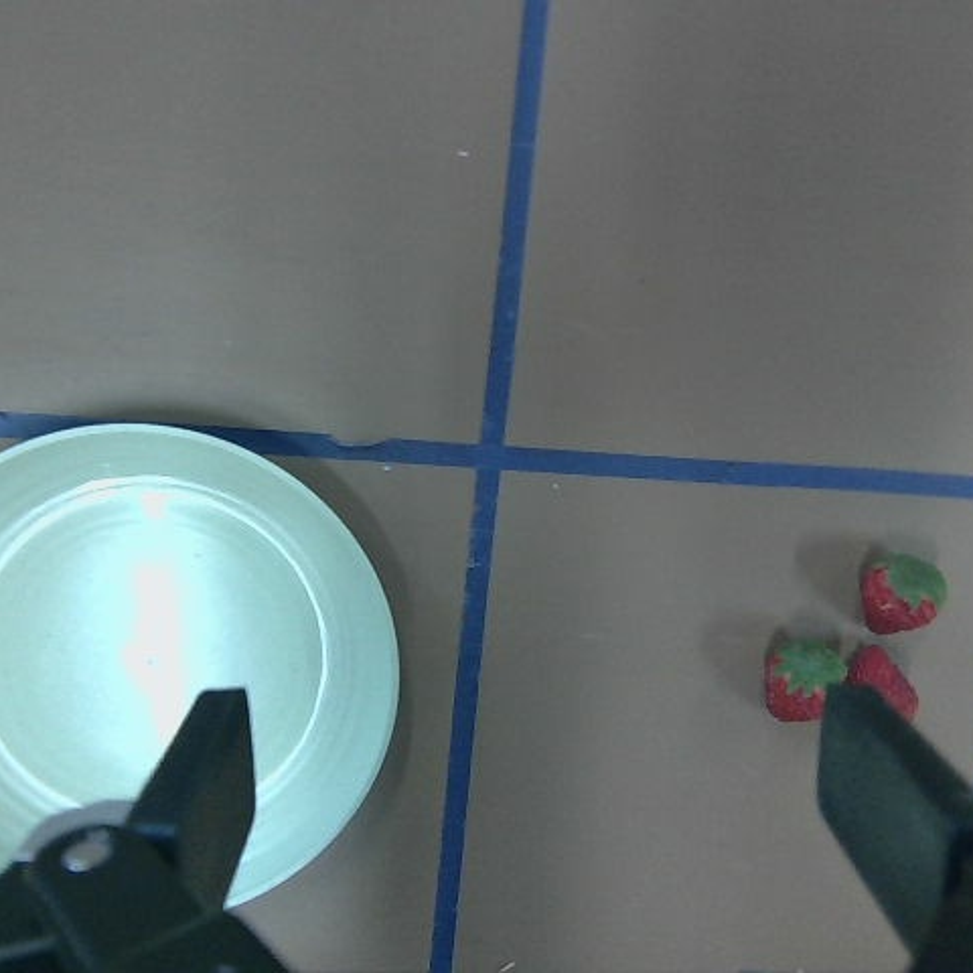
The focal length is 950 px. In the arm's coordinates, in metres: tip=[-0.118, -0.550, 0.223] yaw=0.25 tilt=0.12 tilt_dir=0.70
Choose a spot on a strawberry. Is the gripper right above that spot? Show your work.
Strawberry: pixel (803, 667)
Where the gripper would land: (445, 496)
Offset right in the picture ≈ 0.142 m
Offset up in the picture ≈ -0.071 m
Picture right, in the arm's axes = (cos(yaw), sin(yaw)) = (cos(0.25), sin(0.25)) = (0.969, 0.247)
Picture up, in the arm's axes = (-sin(yaw), cos(yaw)) = (-0.247, 0.969)
Move = offset right × picture right + offset up × picture up = 0.142 × (0.969, 0.247) + (-0.071) × (-0.247, 0.969) = (0.155, -0.034) m
Goal = tip + move = (-0.118, -0.550) + (0.155, -0.034) = (0.037, -0.584) m
Distance to move = √(0.155² + (-0.034)²) = 0.159 m
Lined up (within 0.02 m)? 0.159 ≥ 0.02, so no
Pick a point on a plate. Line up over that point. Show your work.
Plate: pixel (110, 572)
Where the gripper would land: (445, 496)
Offset right in the picture ≈ -0.131 m
Offset up in the picture ≈ -0.024 m
Picture right, in the arm's axes = (cos(yaw), sin(yaw)) = (cos(0.25), sin(0.25)) = (0.969, 0.247)
Picture up, in the arm's axes = (-sin(yaw), cos(yaw)) = (-0.247, 0.969)
Move = offset right × picture right + offset up × picture up = -0.131 × (0.969, 0.247) + (-0.024) × (-0.247, 0.969) = (-0.121, -0.056) m
Goal = tip + move = (-0.118, -0.550) + (-0.121, -0.056) = (-0.239, -0.606) m
Distance to move = √((-0.121)² + (-0.056)²) = 0.133 m
Lined up before moving (within 0.02 m)? 0.133 ≥ 0.02, so no
